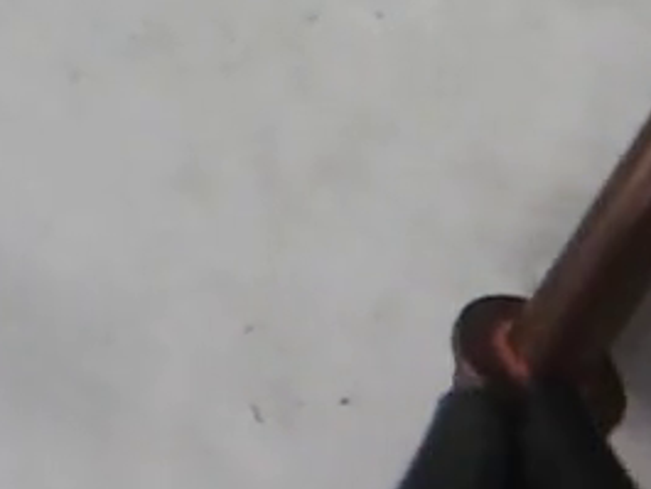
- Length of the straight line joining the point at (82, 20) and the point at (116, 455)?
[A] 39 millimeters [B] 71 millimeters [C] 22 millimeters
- B
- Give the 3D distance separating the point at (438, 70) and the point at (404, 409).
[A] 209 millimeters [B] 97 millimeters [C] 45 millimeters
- C
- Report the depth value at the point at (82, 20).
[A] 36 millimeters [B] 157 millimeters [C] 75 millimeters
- B
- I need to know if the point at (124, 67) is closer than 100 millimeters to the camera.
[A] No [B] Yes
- A
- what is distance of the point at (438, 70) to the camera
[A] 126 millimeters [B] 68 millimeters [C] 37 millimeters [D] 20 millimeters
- A
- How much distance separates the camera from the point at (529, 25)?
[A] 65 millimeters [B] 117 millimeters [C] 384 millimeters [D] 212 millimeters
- B
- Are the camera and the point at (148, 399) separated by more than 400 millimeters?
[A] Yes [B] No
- B
